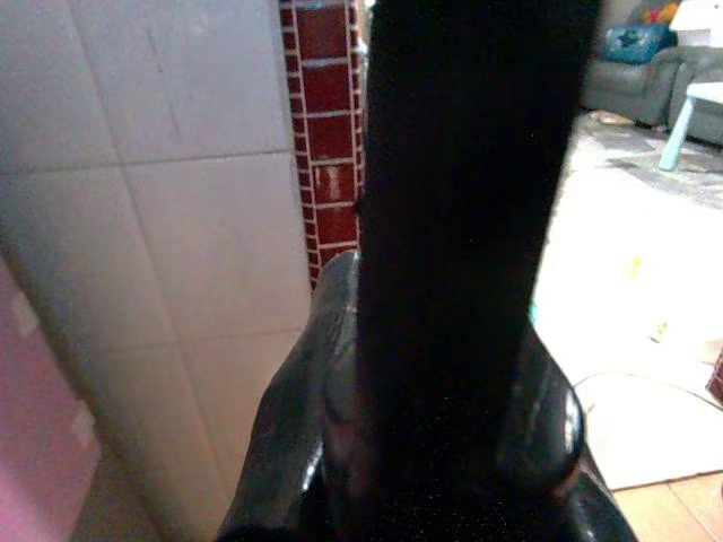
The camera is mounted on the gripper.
Q: which one closer to camera, the surface at x=287, y=368 or the surface at x=334, y=141?
A: surface at x=287, y=368
Q: From where this photo was taken, how far away is the surface at x=205, y=164? I need it in inches.
A: 20.0
Q: I want to know how far the surface at x=271, y=51 is from the camera. I need it in inches.
A: 18.1
Q: What's the camera's distance to the surface at x=260, y=128? I need it in inches.
A: 19.5
Q: how far between the surface at x=260, y=128 and the surface at x=271, y=51
I need it in inches.
A: 3.1
